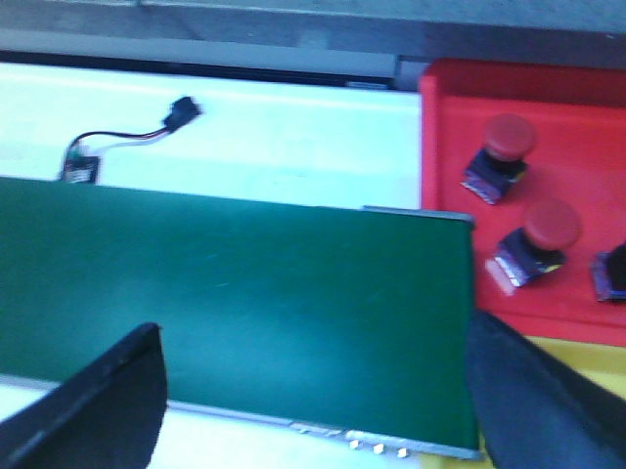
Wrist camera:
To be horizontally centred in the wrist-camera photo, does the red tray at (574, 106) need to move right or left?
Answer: Left
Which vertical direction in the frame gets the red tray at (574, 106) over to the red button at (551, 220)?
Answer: Down
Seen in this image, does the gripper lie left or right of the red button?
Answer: Left
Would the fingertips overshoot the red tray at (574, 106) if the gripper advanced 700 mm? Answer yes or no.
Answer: Yes
